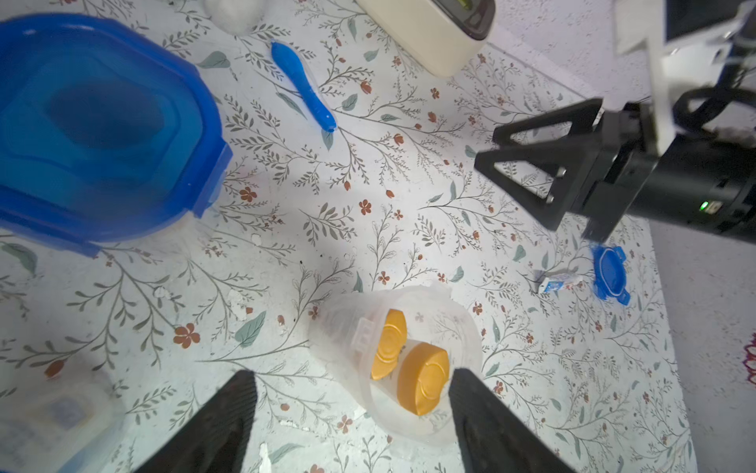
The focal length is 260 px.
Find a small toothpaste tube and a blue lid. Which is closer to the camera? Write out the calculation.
Small toothpaste tube: pixel (555, 281), depth ~ 38.4 cm
Blue lid: pixel (610, 283), depth ~ 46.9 cm
Compare the depths: 38.4 < 46.9
Closer to the camera: small toothpaste tube
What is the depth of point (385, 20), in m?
0.331
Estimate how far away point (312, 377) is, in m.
0.247
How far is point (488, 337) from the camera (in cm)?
33.5
